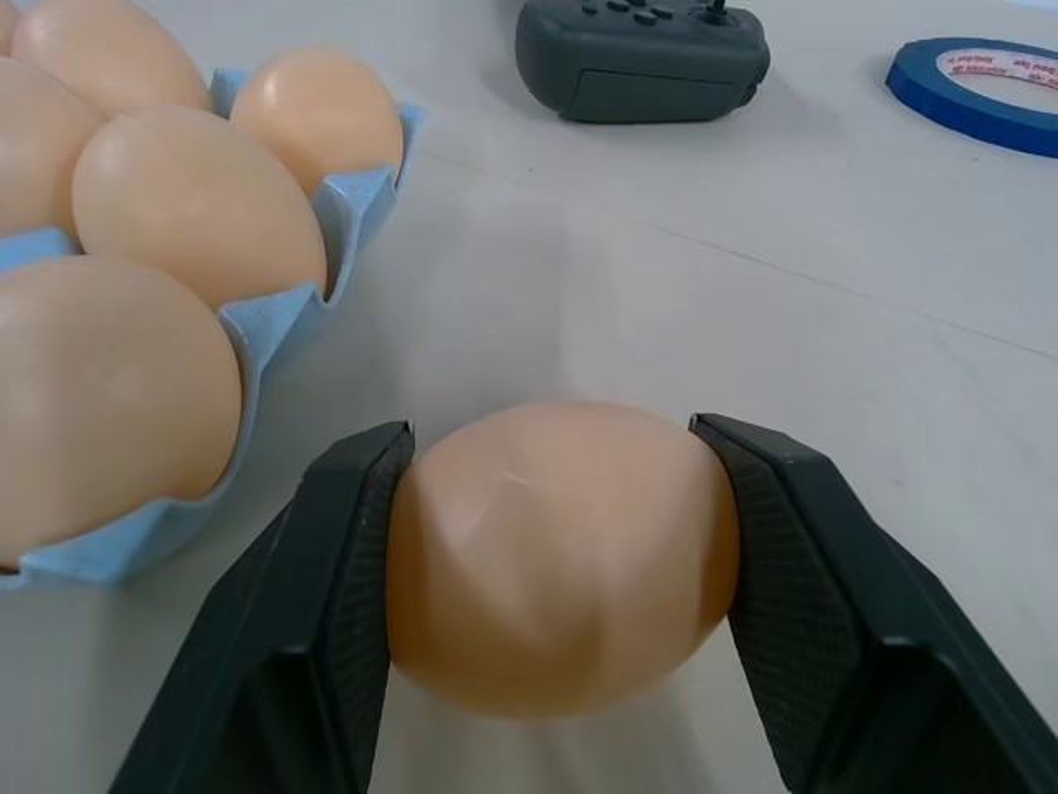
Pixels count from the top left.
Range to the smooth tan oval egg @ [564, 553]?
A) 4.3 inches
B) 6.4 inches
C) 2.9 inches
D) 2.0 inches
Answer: C)
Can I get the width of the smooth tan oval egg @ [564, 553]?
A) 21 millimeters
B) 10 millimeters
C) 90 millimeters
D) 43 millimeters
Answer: D)
